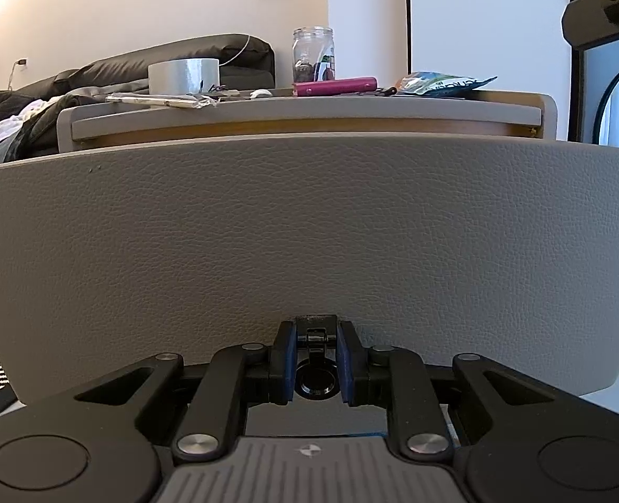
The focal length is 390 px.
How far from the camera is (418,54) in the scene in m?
0.938

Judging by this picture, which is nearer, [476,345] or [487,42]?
[476,345]

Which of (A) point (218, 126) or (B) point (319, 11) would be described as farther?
(B) point (319, 11)

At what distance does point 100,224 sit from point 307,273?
8.3 cm

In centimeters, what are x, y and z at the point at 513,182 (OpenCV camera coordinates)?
(7.7, -2.5, 13.2)

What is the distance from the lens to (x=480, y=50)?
0.866 m

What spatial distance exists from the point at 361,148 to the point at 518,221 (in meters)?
0.069

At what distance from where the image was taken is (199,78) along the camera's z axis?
1.355 ft

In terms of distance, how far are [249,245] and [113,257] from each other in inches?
2.26

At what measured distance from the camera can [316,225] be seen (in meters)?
0.138

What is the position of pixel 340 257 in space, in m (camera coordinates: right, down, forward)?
(0.011, 0.002, 0.142)

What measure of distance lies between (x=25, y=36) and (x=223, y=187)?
3.613m

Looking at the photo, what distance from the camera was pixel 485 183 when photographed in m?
0.132

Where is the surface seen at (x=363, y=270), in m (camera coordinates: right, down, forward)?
(0.020, 0.007, 0.144)

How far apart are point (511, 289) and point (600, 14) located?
113 millimetres

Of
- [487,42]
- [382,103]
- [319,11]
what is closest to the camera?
[382,103]

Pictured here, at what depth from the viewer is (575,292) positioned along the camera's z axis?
5.98 inches

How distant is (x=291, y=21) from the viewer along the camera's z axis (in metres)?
1.564

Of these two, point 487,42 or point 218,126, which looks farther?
point 487,42

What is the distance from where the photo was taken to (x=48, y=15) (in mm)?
2081

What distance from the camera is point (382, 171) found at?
0.428 ft

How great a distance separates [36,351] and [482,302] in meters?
0.214

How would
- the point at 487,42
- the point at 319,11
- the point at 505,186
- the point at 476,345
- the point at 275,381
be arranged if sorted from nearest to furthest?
the point at 275,381
the point at 505,186
the point at 476,345
the point at 487,42
the point at 319,11
